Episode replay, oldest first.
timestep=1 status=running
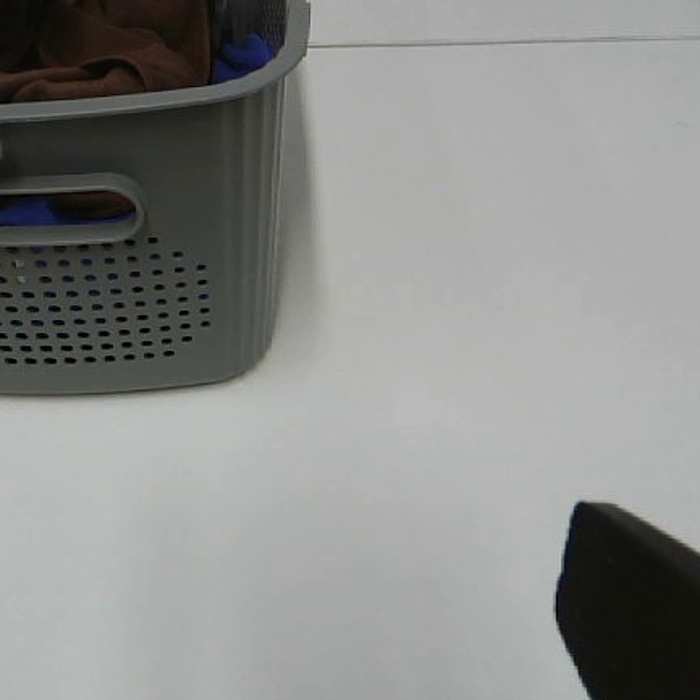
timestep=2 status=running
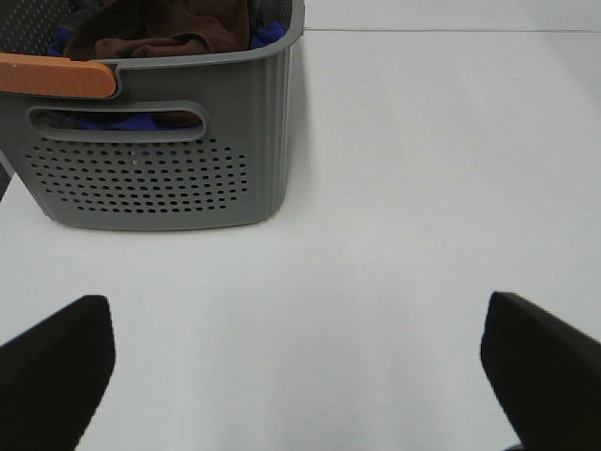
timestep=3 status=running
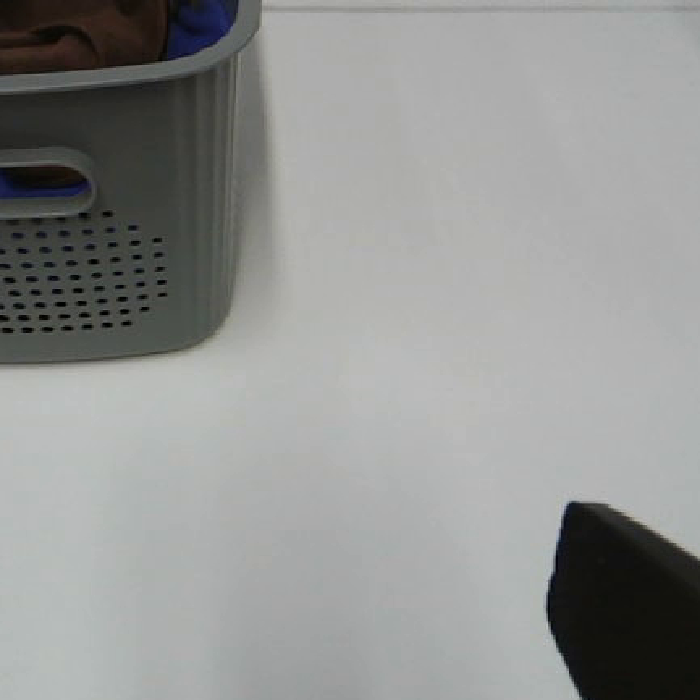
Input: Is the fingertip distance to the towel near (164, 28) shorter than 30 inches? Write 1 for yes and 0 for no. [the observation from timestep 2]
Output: 1
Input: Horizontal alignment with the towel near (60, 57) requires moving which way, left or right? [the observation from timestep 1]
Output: left
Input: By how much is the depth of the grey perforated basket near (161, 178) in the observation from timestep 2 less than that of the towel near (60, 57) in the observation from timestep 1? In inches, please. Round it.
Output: 3
